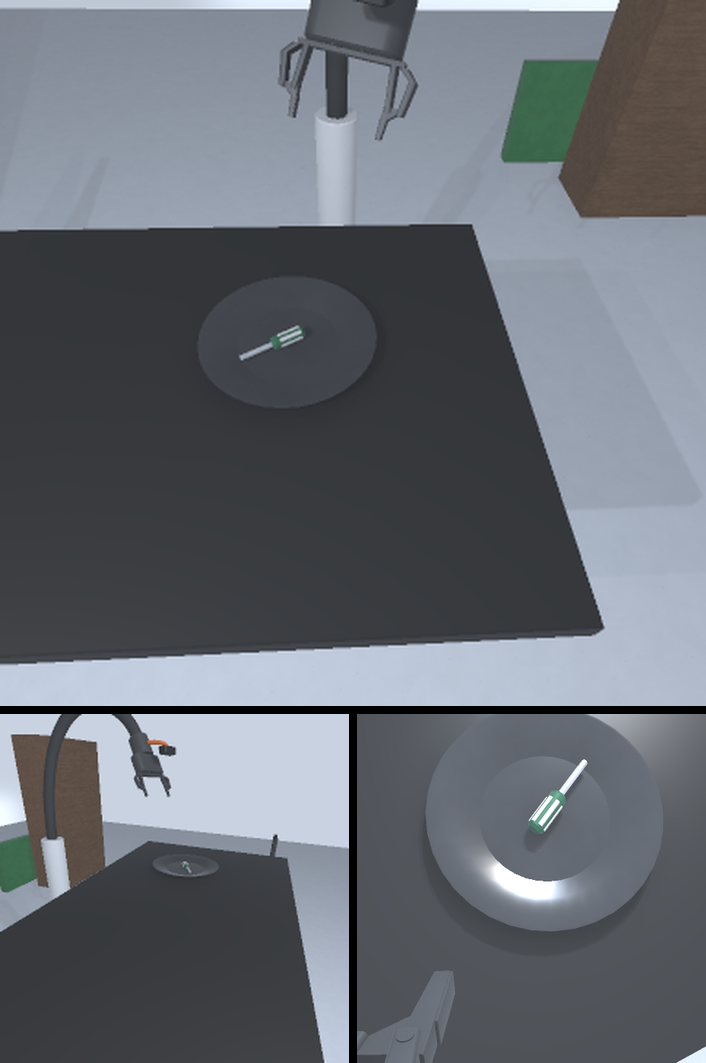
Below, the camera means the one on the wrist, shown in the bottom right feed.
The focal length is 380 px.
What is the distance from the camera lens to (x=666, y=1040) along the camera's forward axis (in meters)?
0.349

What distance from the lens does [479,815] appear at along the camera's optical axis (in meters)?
0.370

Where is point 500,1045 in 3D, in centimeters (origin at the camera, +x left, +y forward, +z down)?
(2.8, 33.9, 14.1)

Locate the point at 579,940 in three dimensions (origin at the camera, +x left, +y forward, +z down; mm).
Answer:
(-46, 360, 50)

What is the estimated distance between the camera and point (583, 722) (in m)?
0.382

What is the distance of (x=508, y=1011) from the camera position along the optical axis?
34.4 centimetres

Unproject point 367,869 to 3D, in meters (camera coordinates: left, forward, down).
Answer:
(0.156, 0.358, -0.018)

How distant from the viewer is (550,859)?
368 mm

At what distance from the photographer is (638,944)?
363mm

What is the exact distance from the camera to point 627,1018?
1.149 ft

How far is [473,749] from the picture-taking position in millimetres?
371

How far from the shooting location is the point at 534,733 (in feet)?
1.253
